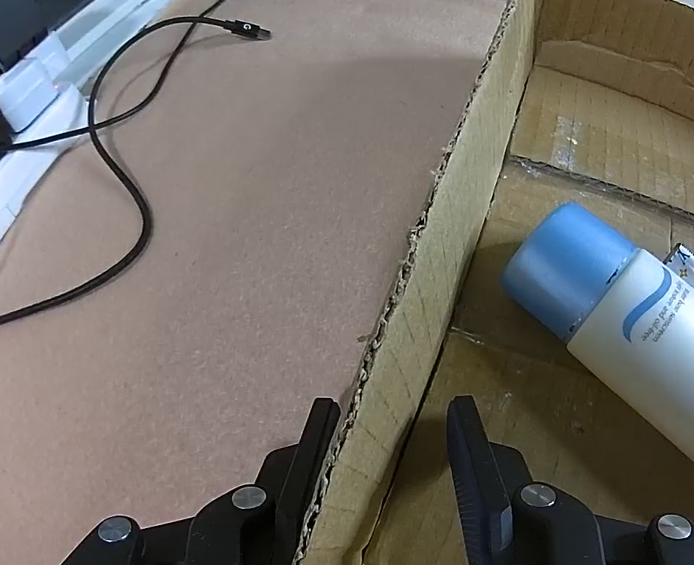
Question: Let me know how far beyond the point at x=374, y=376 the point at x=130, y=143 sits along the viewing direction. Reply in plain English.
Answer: It's 5.3 inches deeper.

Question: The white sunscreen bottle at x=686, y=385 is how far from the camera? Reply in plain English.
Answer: I'd estimate 3.8 inches.

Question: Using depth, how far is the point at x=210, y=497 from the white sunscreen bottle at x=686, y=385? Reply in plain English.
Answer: Roughly 5.7 inches.

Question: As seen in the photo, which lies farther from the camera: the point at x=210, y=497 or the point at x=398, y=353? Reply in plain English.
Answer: It's the point at x=210, y=497.

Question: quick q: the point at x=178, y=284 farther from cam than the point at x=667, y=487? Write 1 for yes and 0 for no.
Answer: 1

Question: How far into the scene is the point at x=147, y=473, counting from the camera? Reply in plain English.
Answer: The camera is 5.3 inches from the point at x=147, y=473.

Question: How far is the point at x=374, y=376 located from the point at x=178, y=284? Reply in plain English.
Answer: Approximately 4.5 inches.

